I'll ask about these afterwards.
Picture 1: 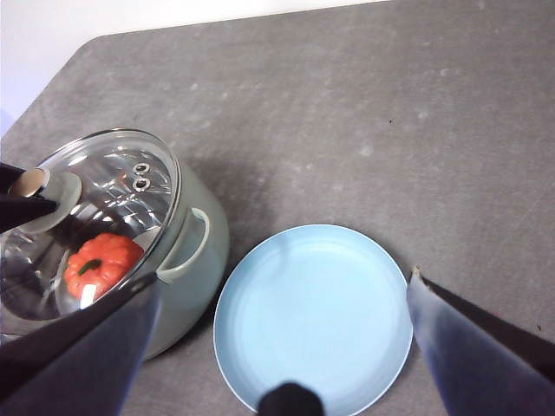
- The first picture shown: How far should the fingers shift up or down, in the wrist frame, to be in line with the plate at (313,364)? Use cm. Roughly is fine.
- Down by 21 centimetres.
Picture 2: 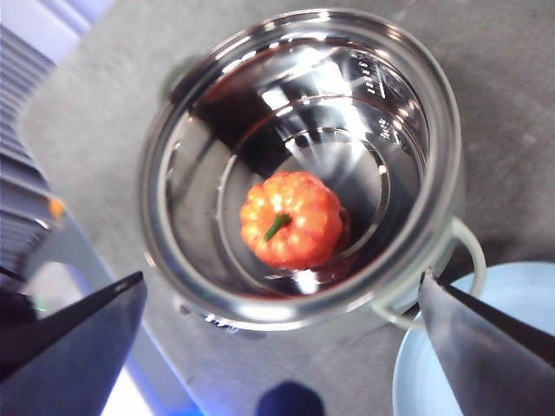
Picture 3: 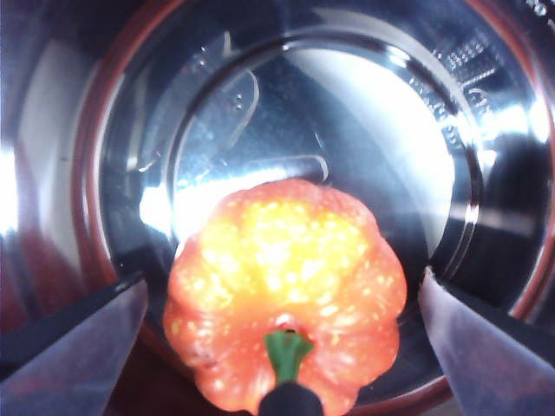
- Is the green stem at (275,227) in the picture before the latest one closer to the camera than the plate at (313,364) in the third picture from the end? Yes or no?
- Yes.
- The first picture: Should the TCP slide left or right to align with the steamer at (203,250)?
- Left.
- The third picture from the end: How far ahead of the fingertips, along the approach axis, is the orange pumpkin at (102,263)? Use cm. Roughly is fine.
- 23 centimetres.
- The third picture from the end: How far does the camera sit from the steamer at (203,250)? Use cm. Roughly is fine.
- 35 centimetres.
